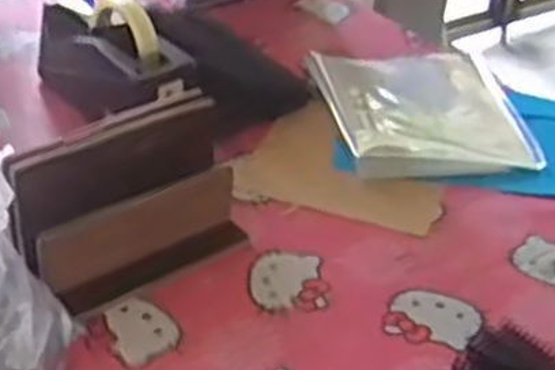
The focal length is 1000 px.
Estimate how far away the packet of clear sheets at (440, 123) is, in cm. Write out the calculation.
Edge pixels: (308, 57), (544, 166)
Actual size ~ 28.9 cm
Size in the image = sqrt((544 - 308)**2 + (166 - 57)**2) = 260 px
Distance from the camera = focal length * actual size / size in the image = 1000 * 28.9 / 260 = 111.2 cm
